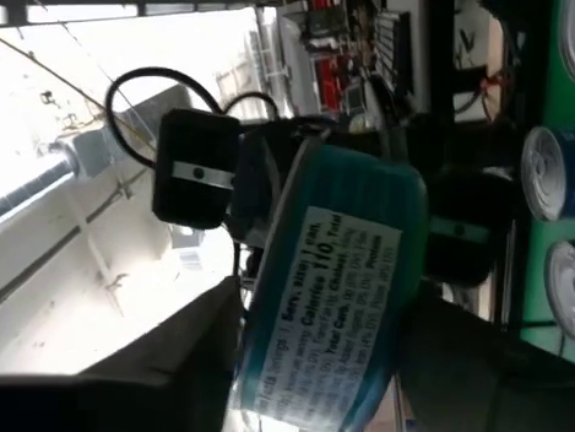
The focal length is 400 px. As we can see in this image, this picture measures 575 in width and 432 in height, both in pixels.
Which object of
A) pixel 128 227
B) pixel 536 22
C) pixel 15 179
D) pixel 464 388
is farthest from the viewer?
pixel 128 227

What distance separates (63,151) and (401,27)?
2.421 meters

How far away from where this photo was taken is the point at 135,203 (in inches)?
145.53

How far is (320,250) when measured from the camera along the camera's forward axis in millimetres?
92

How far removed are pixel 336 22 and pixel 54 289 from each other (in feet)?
10.927

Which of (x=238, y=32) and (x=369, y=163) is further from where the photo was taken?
(x=238, y=32)

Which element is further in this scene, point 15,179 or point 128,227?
point 128,227

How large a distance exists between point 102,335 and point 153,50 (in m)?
2.519

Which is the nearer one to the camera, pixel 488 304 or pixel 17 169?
pixel 488 304

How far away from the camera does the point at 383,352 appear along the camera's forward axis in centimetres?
9.1

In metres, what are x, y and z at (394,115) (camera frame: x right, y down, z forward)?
(0.232, -0.218, 0.876)

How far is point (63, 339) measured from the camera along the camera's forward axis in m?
2.679

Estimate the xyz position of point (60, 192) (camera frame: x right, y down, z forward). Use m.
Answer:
(-1.629, -0.171, 2.794)

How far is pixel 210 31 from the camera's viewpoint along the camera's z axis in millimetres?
4202

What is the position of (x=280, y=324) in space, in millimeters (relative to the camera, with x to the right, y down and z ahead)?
(-2, 25, 91)

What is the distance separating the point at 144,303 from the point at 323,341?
3863mm

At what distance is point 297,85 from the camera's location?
427.9 cm

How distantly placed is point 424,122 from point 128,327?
3.514 metres

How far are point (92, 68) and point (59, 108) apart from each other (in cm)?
45.4

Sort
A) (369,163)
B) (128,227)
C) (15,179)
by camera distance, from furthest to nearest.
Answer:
(128,227), (15,179), (369,163)

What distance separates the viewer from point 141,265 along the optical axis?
3.665 meters

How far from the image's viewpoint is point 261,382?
0.308ft

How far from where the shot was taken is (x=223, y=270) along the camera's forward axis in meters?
4.072
